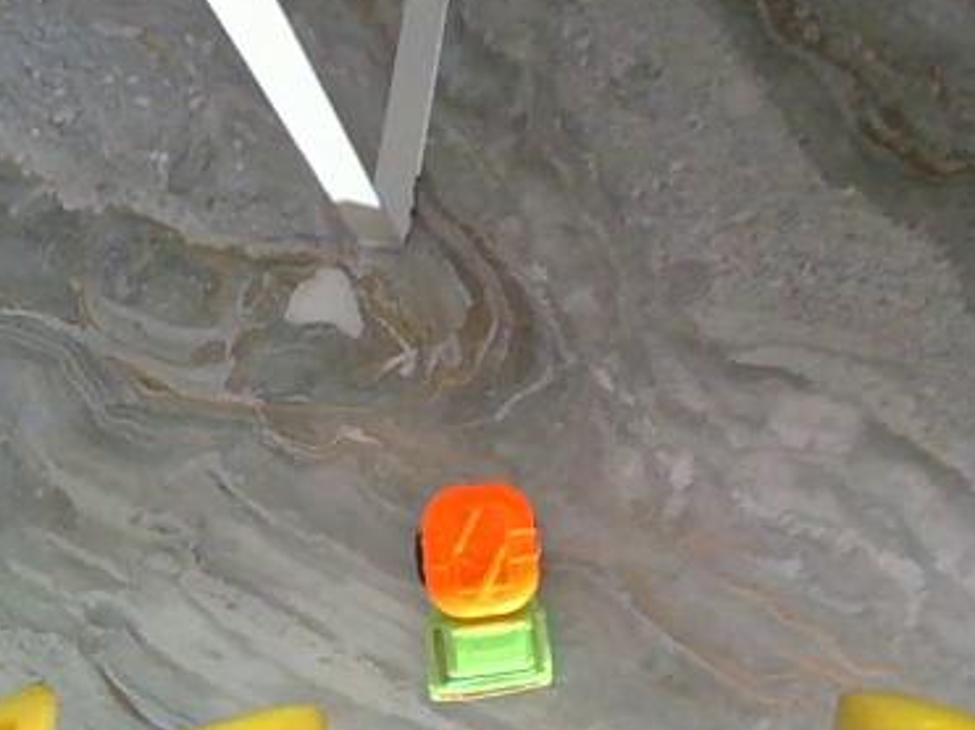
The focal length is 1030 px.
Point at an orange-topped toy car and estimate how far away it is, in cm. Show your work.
Position in the image: (476, 544)
Opposite edges: (473, 483), (493, 695)
Size in the image = sqrt((493 - 473)^2 + (695 - 483)^2) = 213 px
Physical size: about 5.1 cm
Distance from the camera = focal length * physical size / size in the image = 1030 * 5.1 / 213 = 24.7 cm
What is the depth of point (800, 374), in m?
0.269
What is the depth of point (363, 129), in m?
0.288
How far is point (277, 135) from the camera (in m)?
0.289
